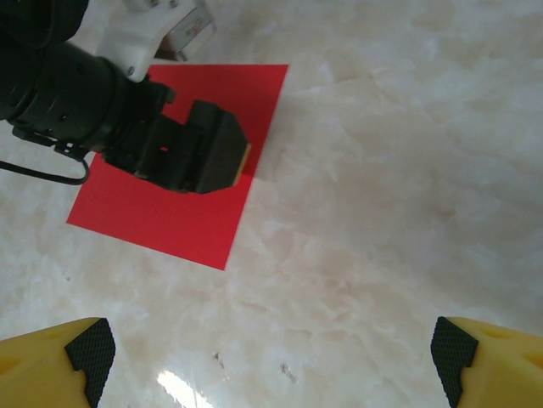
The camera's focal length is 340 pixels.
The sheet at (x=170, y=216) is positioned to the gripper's left.
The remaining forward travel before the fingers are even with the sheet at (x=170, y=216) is 20.2 centimeters.
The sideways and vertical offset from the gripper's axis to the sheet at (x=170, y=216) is 9.2 centimeters left and 6.7 centimeters down.
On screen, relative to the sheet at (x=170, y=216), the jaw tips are lower.
